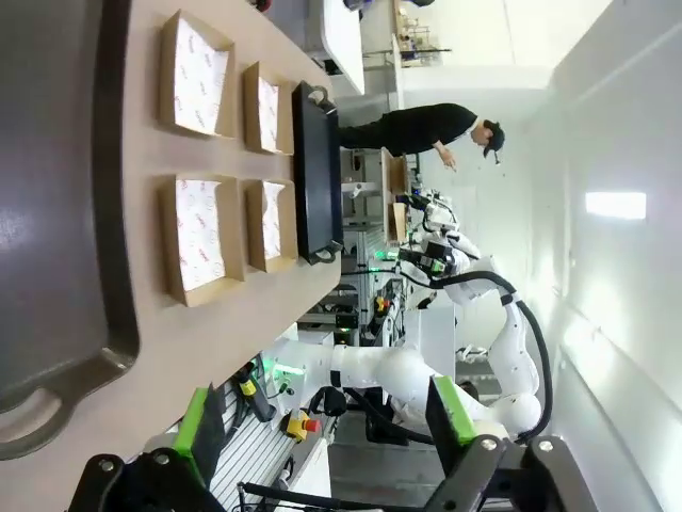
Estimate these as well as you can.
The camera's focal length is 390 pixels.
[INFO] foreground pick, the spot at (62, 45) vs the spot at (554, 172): spot at (62, 45)
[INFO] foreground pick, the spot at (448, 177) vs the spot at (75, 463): spot at (75, 463)
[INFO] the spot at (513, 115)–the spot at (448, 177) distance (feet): 3.7
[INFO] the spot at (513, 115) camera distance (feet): 13.4
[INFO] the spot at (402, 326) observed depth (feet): 9.3
